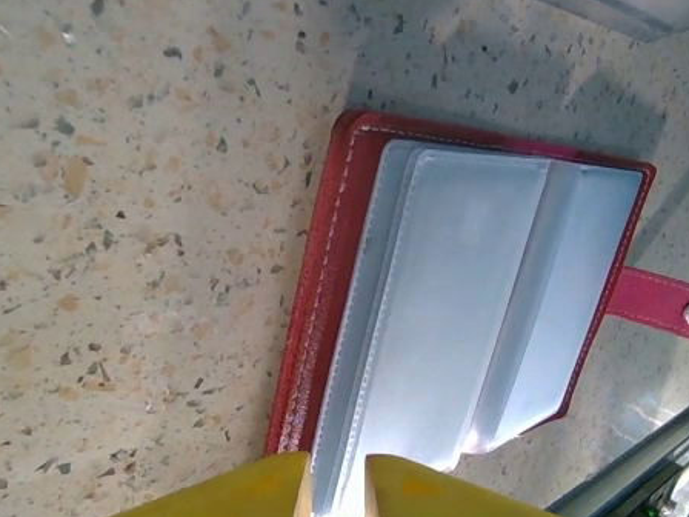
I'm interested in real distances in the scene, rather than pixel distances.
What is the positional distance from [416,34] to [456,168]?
0.029 meters

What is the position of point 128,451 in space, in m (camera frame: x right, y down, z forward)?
(-0.040, 0.036, 0.109)

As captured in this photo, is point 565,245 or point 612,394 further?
point 612,394

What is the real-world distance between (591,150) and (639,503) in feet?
1.101

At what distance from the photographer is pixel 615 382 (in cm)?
30.3

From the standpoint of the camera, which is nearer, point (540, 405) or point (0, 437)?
point (0, 437)

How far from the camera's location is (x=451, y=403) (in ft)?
0.545

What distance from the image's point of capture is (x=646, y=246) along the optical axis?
10.31 inches

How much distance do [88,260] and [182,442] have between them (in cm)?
4.5

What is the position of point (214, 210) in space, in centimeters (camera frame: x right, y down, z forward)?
(-2.2, -0.8, 10.3)

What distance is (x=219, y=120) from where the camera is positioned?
9.8 cm

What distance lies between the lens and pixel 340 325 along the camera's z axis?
124 millimetres

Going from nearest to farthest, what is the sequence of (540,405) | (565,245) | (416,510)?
1. (416,510)
2. (565,245)
3. (540,405)

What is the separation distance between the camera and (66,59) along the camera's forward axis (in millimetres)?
79

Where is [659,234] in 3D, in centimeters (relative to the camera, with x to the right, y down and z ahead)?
(13.9, -1.1, 26.7)

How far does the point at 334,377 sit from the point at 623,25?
0.130 m

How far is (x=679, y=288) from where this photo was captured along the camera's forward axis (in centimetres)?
23.7

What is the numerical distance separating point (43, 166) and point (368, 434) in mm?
95

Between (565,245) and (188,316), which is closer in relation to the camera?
(188,316)

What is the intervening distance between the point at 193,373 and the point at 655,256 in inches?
9.28

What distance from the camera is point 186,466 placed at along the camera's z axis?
120 mm

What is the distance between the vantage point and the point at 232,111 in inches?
3.89

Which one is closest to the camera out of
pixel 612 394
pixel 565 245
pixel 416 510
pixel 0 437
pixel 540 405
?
pixel 416 510
